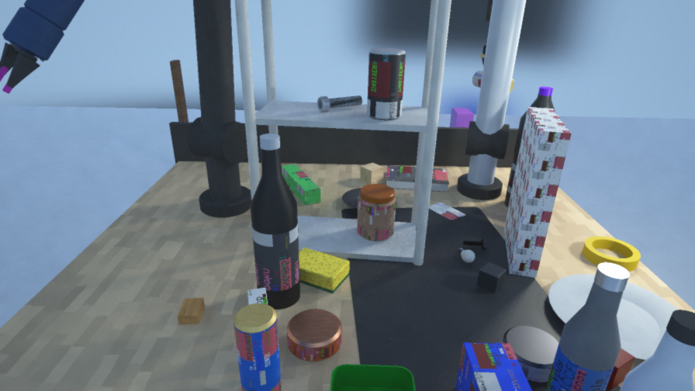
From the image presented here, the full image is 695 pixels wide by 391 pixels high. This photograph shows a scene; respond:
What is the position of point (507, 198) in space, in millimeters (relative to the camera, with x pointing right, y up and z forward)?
(423, -7, 1125)

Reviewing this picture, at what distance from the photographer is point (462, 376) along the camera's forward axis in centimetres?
56.7

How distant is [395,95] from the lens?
30.41 inches

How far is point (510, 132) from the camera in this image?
4.437 feet

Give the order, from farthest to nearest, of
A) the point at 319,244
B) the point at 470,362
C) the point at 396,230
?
1. the point at 396,230
2. the point at 319,244
3. the point at 470,362

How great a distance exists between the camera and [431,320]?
0.723 m

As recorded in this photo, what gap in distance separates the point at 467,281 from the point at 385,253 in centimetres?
17.3

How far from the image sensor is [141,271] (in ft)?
2.748

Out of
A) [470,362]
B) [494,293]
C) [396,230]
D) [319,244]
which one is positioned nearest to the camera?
[470,362]

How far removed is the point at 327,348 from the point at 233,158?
54.7cm

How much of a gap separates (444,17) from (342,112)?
262 mm

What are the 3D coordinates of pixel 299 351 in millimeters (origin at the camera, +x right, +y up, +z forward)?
(-72, -230, 631)

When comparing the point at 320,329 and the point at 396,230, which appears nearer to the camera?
the point at 320,329

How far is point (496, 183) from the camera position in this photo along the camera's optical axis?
118.7 cm

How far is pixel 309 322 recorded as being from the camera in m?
0.665

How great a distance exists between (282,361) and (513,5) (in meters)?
0.890

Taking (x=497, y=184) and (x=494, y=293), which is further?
(x=497, y=184)

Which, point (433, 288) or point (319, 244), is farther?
point (319, 244)

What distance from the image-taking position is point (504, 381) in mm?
508

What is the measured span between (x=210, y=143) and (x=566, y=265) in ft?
2.688

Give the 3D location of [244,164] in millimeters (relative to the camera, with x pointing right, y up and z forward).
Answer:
(-335, 102, 1390)

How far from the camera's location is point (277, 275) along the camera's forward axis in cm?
71.4

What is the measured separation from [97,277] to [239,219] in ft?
1.073
